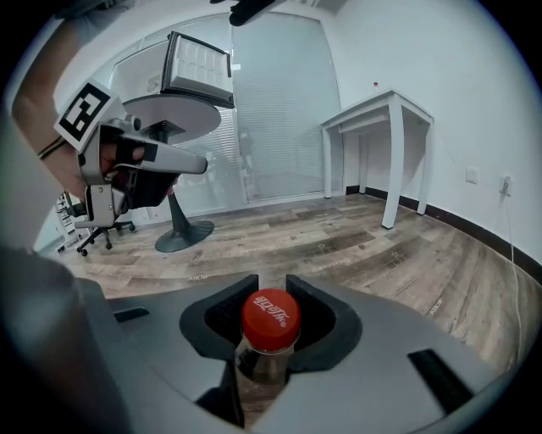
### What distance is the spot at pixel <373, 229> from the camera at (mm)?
618 mm

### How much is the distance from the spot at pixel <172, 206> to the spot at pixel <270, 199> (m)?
0.825 m

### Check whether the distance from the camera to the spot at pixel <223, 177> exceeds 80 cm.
yes

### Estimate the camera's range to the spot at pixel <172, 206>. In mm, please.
674 mm

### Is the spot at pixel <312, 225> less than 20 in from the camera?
no

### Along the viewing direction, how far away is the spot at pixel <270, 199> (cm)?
123.6 cm

